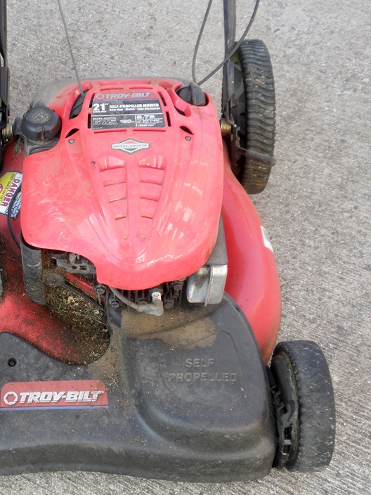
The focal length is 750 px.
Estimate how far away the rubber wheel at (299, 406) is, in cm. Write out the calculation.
Edges: (299, 340), (307, 472)
True size ≈ 21.1 cm
Size in pixels = √((307 − 299)² + (472 − 340)²) = 132 px
Depth = focal length × true size / size in pixels = 750 × 21.1 / 132 = 119.9 cm
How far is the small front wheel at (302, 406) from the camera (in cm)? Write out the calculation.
Edges: (299, 340), (307, 472)
True size ≈ 21.1 cm
Size in pixels = √((307 − 299)² + (472 − 340)²) = 132 px
Depth = focal length × true size / size in pixels = 750 × 21.1 / 132 = 119.9 cm
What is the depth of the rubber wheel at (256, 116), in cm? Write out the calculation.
Edges: (256, 39), (257, 193)
True size ≈ 31.2 cm
Size in pixels = √((257 − 256)² + (193 − 39)²) = 154 px
Depth = focal length × true size / size in pixels = 750 × 31.2 / 154 = 151.9 cm
